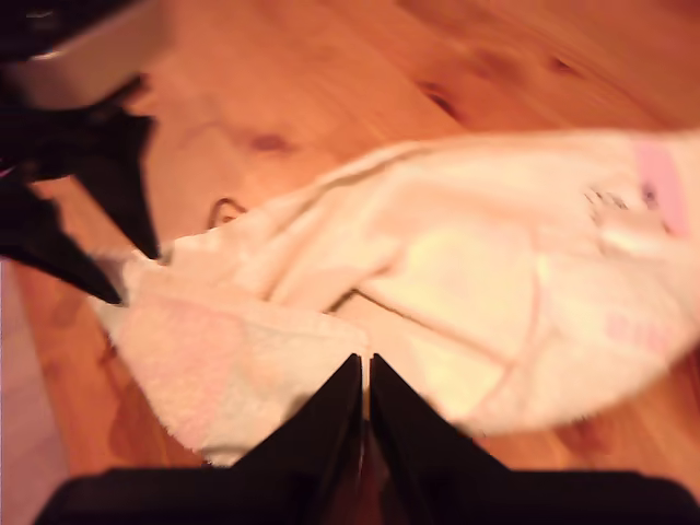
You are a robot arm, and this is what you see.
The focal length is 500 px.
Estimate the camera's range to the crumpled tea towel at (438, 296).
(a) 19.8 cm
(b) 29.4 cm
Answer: b
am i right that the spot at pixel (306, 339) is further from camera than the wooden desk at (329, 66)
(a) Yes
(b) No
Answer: b
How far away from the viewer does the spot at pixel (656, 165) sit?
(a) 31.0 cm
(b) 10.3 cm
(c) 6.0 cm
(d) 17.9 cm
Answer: a
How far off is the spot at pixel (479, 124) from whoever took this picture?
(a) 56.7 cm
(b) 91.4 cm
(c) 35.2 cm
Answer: c
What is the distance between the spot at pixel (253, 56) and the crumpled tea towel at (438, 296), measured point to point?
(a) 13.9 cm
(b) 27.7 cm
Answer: b
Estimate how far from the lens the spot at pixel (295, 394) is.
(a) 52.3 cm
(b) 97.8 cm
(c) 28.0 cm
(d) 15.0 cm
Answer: c
